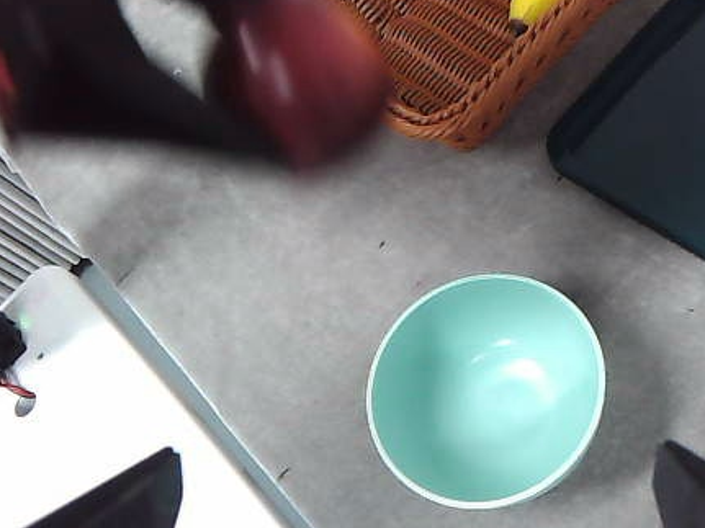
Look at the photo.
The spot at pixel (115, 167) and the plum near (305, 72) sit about 443 mm from each other.
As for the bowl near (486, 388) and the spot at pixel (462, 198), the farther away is the spot at pixel (462, 198).
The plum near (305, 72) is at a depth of 241 mm.
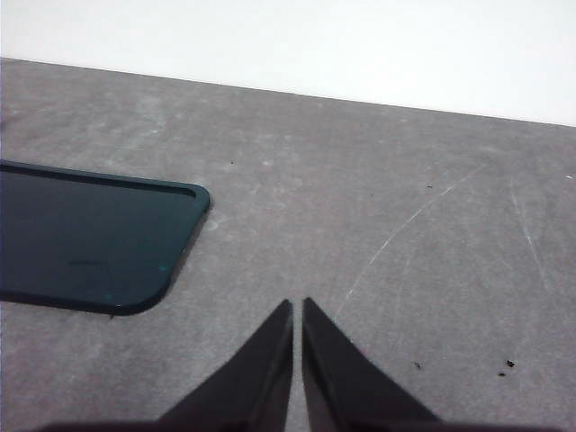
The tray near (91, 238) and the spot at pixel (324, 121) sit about 383 mm from each other.
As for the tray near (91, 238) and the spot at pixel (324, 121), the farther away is the spot at pixel (324, 121).
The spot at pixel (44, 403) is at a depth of 210 mm.
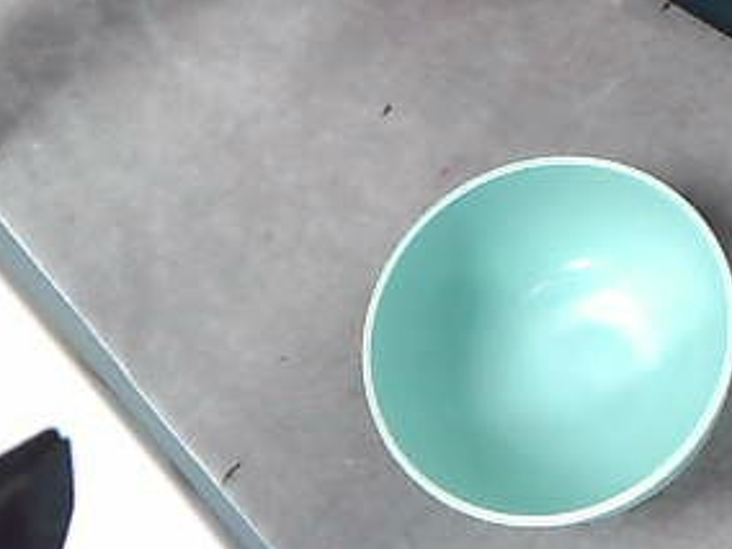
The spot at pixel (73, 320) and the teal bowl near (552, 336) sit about 222 mm from each other.
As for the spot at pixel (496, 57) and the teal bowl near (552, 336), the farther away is the spot at pixel (496, 57).
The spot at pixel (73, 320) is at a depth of 519 mm.
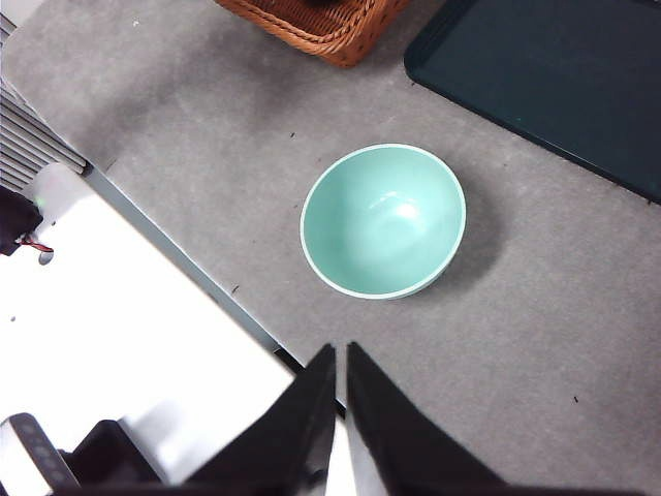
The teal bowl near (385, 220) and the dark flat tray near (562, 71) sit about 190 mm from each other.
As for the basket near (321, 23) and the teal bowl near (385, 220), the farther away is the basket.
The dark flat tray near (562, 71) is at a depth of 384 mm.
